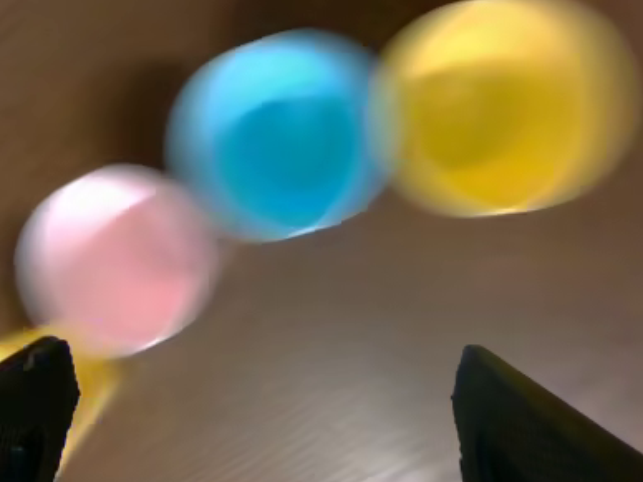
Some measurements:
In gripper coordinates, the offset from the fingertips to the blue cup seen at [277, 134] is 0.8 cm right, 0.0 cm up and 13.8 cm forward.
